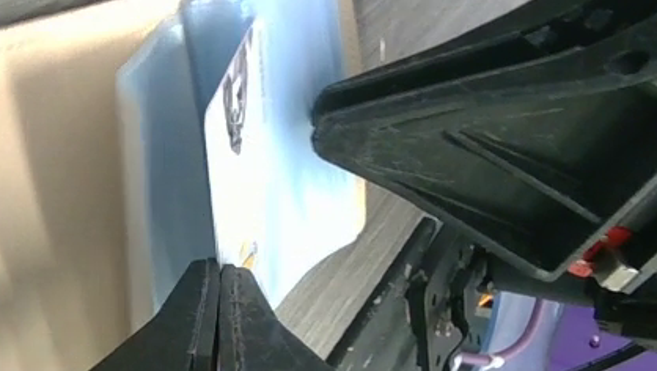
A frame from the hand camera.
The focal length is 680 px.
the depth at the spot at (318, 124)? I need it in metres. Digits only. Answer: 0.195
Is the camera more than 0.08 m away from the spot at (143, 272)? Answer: Yes
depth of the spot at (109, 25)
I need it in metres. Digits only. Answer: 0.143
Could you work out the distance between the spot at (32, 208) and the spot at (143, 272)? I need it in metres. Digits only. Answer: 0.034
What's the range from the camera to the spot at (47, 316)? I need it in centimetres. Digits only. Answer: 13.4
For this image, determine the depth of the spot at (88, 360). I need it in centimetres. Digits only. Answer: 14.6
